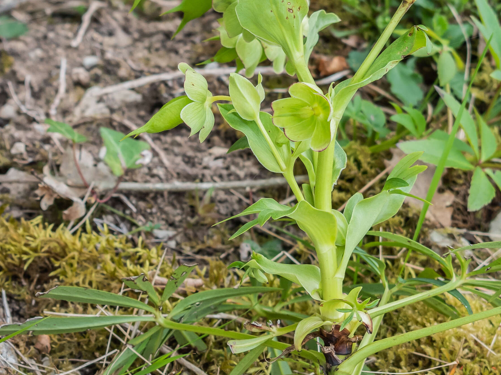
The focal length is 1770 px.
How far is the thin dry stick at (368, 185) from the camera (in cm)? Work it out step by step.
Edge pixels: (339, 209), (392, 166)
True span: about 2.9 cm
Span in pixels = sqrt((392 - 339)^2 + (209 - 166)^2) = 68 px
Distance from the camera = focal length * true span / span in pixels = 1770 * 2.9 / 68 = 75.5 cm
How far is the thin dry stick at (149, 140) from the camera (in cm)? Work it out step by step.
Edge pixels: (112, 115), (176, 174)
True span: about 3.9 cm
Span in pixels = sqrt((176 - 112)^2 + (174 - 115)^2) = 87 px
Distance from the camera = focal length * true span / span in pixels = 1770 * 3.9 / 87 = 79.3 cm
